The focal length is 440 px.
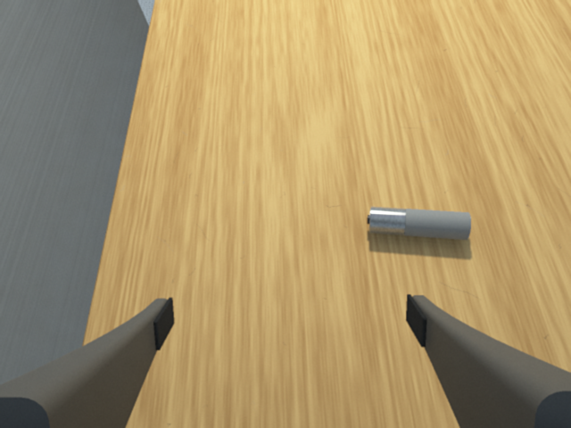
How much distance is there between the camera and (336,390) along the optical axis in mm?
201

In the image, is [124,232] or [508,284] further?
[124,232]

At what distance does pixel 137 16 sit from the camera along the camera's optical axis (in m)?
1.217

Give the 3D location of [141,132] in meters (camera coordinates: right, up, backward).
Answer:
(-0.100, 0.057, -0.305)

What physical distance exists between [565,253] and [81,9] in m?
1.001

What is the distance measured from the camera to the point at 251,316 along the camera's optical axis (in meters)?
0.225

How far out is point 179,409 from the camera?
0.205 metres

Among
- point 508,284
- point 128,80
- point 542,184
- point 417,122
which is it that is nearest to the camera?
point 508,284

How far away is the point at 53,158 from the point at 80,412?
2.583 feet

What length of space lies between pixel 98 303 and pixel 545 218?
24.3 centimetres

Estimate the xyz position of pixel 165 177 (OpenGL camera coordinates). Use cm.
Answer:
(-7.6, 2.3, -28.1)

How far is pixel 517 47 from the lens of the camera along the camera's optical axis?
0.984 ft

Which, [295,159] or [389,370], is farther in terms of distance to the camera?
[295,159]

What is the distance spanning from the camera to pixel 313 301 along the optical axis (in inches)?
8.83

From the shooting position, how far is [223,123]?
29.9 cm

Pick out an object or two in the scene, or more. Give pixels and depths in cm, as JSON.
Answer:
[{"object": "battery", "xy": [419, 223], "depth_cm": 22.5}]

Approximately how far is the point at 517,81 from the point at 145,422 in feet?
0.958

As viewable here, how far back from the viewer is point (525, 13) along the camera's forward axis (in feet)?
1.039
